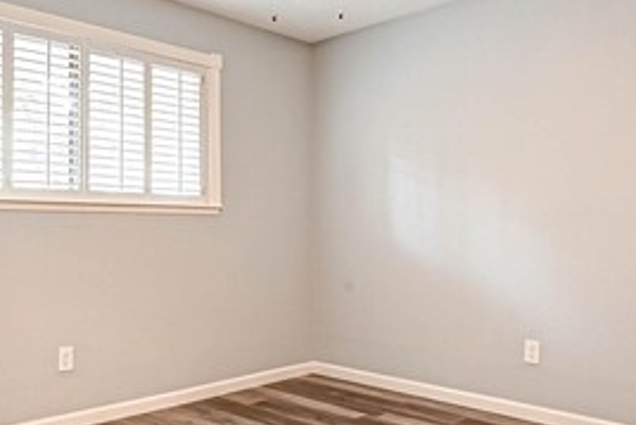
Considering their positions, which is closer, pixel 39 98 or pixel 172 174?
pixel 39 98

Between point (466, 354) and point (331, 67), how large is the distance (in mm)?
2207

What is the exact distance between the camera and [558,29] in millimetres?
3912

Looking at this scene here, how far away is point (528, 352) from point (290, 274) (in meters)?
1.72

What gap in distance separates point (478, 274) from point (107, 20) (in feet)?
8.61

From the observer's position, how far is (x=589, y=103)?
12.5 ft

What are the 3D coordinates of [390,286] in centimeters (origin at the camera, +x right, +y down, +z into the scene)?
(46, 47, 468)

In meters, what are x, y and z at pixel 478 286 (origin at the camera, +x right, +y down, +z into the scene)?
(0.92, 0.42, 4.24)

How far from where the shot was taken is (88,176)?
3712mm

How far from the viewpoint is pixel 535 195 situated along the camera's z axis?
401cm

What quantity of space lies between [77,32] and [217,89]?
107 centimetres

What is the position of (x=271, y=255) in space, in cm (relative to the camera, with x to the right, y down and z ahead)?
(-34, 29, 488)

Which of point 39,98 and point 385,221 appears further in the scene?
point 385,221

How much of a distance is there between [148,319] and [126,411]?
0.52m

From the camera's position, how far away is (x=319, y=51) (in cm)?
516

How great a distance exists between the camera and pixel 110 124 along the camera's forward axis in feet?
12.6

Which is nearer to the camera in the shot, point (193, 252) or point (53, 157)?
point (53, 157)

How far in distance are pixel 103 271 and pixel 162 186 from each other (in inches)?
25.4

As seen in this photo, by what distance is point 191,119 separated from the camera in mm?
4330

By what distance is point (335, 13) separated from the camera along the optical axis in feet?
14.8

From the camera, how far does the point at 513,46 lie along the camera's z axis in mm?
4099
